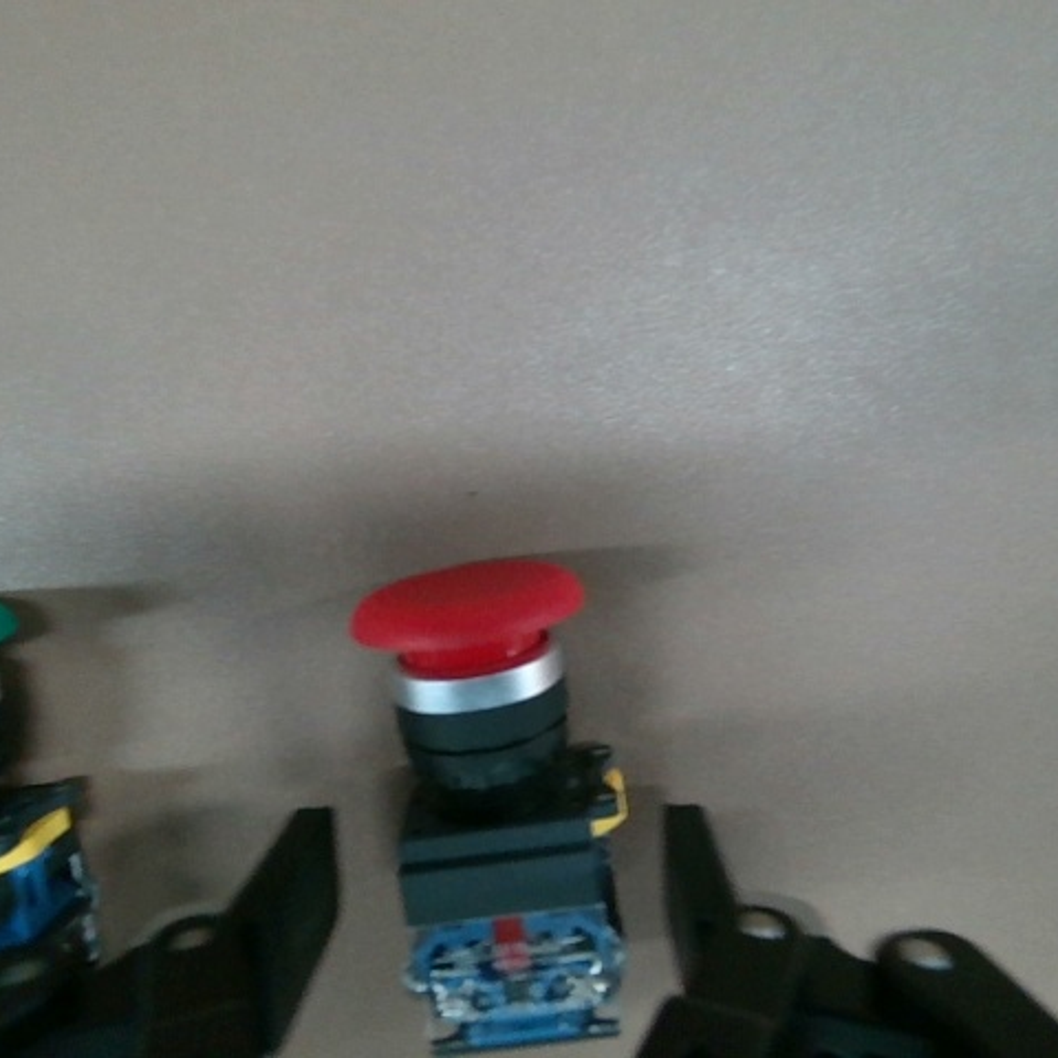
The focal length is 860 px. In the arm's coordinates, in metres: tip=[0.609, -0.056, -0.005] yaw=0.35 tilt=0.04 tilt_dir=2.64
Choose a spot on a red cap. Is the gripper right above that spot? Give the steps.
Red cap: at (472, 618)
Where the gripper would land: (497, 843)
Offset right in the picture ≈ -0.001 m
Offset up in the picture ≈ 0.048 m
Picture right, in the arm's axes = (cos(yaw), sin(yaw)) = (cos(0.35), sin(0.35)) = (0.939, 0.343)
Picture up, in the arm's axes = (-sin(yaw), cos(yaw)) = (-0.343, 0.939)
Move = offset right × picture right + offset up × picture up = -0.001 × (0.939, 0.343) + 0.048 × (-0.343, 0.939) = (-0.017, 0.045) m
Goal = tip + move = (0.609, -0.056) + (-0.017, 0.045) = (0.592, -0.011) m
Length of the move = √((-0.017)² + 0.045²) = 0.048 m
Lined up (within 0.02 m)? 0.048 ≥ 0.02, so no
